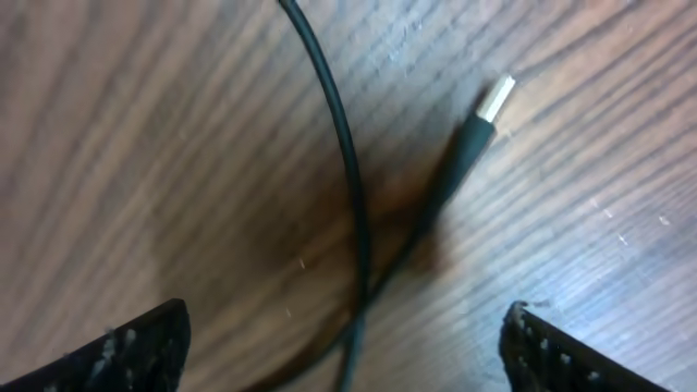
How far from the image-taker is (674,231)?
11.0cm

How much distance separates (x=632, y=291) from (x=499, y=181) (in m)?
0.058

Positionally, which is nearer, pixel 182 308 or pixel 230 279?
pixel 182 308

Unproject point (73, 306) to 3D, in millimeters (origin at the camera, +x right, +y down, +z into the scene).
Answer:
(-106, 42, 134)

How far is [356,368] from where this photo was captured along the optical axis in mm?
129

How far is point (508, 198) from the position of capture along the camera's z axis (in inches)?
4.44

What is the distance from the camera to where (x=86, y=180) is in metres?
0.123

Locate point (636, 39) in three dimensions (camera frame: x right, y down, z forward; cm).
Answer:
(8.3, -4.5, 10.1)

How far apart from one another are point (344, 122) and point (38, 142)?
0.353 feet

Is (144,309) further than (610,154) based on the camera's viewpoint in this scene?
Yes

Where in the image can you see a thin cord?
[346,163]

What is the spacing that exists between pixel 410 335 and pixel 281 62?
102 millimetres

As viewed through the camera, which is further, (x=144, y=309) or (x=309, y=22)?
(x=144, y=309)

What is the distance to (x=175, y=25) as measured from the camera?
11.1 centimetres

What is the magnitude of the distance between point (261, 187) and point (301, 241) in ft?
0.073

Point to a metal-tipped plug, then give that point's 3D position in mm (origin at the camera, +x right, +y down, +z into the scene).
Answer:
(496, 99), at (44, -29, 107)

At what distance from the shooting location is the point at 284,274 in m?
0.124

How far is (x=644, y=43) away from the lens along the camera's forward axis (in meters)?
0.101

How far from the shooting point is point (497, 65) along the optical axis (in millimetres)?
105
